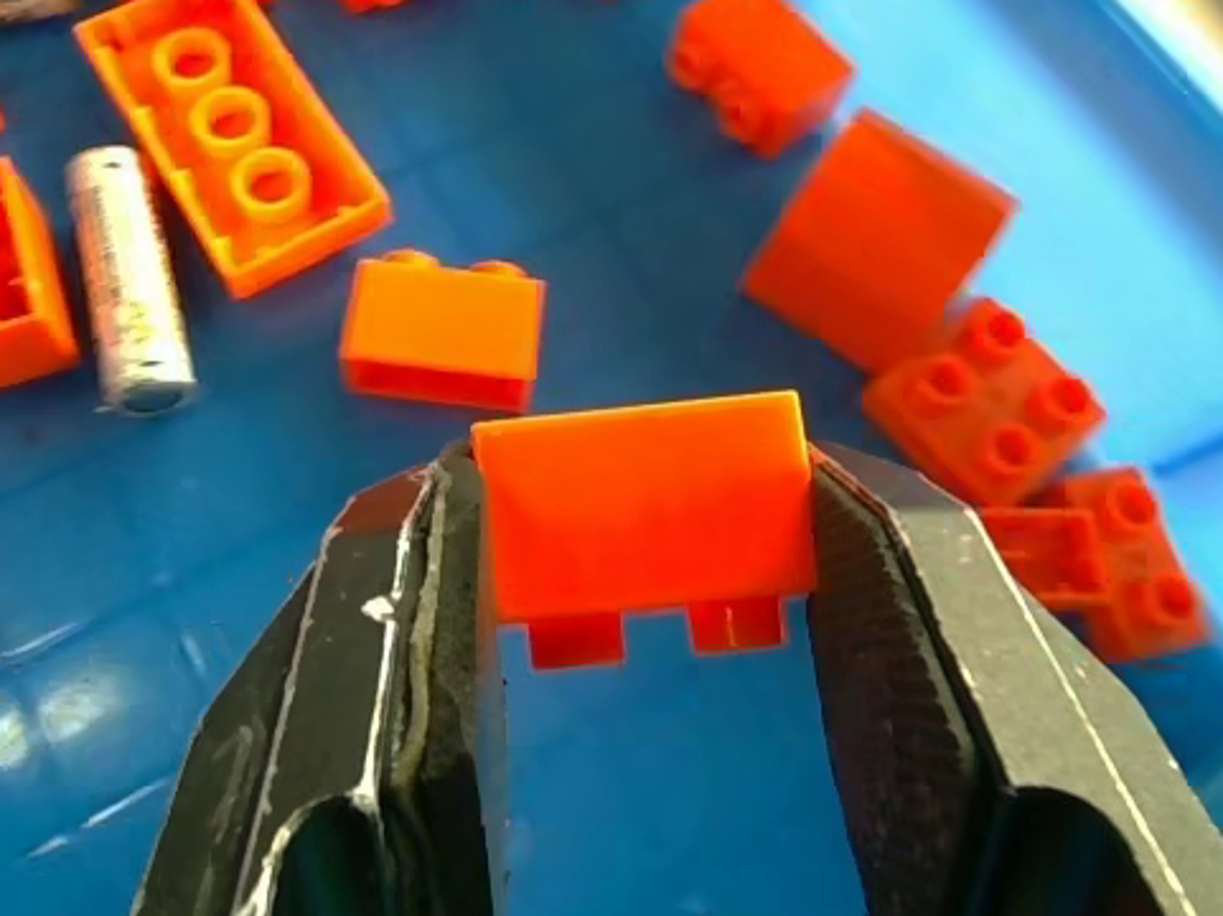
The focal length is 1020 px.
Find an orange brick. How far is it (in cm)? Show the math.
Pixel: (642, 505)
Opposite edges: (638, 408), (659, 610)
Apparent span = √((659 - 638)² + (610 - 408)²) = 203 px
Real span ≈ 1.8 cm
Depth = focal length × real span / apparent span = 1020 × 1.8 / 203 = 9.0 cm
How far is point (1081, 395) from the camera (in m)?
0.166
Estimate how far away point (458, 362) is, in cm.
16.0
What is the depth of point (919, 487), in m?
0.083
